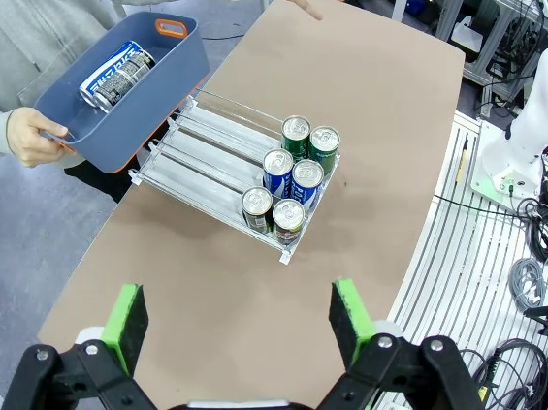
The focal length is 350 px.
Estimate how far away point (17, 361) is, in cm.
137.8
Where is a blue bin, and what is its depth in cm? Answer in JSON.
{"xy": [112, 138], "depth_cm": 49.9}
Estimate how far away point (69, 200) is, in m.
1.76
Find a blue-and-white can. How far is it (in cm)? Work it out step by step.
Location: (307, 174)
Edges: (292, 181), (320, 188)
Apparent size = √((320 - 292)² + (188 - 181)²) = 29 px
Actual size ≈ 4.9 cm
Distance = focal length × actual size / apparent size = 350 × 4.9 / 29 = 59.1 cm
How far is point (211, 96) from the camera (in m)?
0.83
